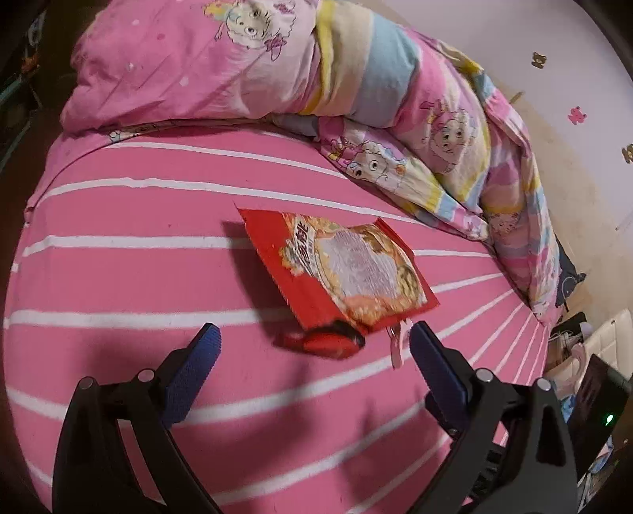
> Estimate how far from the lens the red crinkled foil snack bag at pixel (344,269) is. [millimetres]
224 millimetres
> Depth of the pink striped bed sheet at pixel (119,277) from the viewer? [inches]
5.3 inches
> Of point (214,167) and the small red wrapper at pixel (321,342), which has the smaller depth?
the small red wrapper at pixel (321,342)
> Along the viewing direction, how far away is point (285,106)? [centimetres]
28.1 centimetres
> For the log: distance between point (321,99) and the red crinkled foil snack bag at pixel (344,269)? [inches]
8.9 inches
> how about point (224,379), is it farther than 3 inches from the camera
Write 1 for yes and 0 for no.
1
